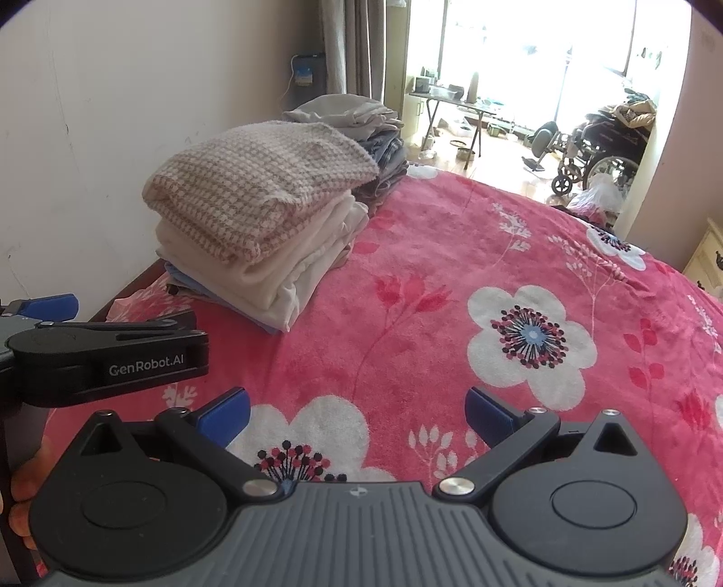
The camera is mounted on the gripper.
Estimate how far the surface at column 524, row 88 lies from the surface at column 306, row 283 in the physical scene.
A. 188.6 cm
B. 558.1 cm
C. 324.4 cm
C

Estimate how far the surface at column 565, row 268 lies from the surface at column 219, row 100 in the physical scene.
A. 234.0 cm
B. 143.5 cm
B

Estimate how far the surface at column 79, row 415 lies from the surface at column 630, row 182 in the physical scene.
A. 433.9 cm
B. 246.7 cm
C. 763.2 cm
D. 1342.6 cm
B

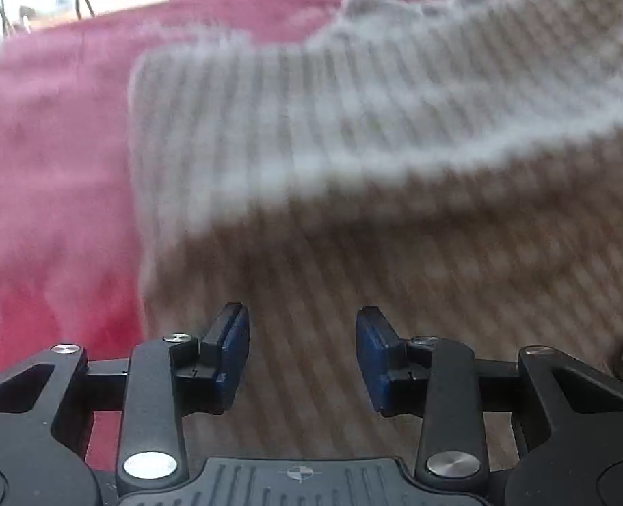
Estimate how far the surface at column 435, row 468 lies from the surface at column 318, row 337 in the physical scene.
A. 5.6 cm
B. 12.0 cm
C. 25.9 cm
B

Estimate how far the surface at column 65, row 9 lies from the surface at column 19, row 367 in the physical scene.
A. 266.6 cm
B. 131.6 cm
A

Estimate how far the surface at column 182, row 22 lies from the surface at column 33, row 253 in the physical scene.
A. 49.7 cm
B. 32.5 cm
B

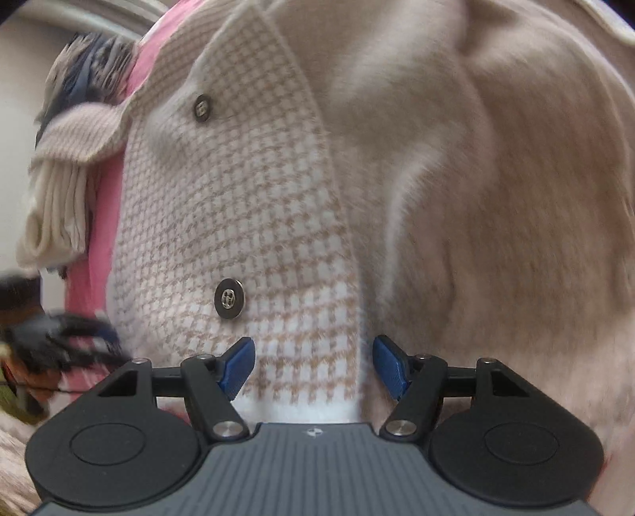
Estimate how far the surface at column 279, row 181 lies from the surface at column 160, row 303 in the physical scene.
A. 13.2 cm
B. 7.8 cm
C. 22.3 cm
A

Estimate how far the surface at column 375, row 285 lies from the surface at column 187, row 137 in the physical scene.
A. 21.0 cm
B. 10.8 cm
A

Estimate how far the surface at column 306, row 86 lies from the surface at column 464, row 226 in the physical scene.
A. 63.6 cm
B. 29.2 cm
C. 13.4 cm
C

